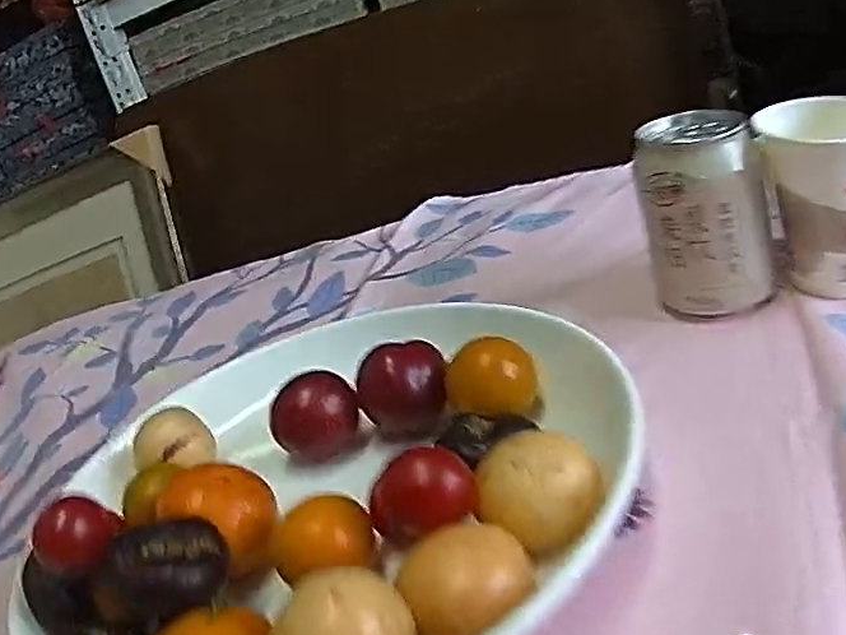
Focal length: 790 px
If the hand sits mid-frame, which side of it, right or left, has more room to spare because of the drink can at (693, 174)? left
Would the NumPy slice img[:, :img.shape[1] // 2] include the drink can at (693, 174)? no
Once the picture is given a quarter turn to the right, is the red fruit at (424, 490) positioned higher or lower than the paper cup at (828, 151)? higher
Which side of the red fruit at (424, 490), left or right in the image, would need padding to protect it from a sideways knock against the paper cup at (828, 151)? right
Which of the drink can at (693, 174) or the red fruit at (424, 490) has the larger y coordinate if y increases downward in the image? the red fruit
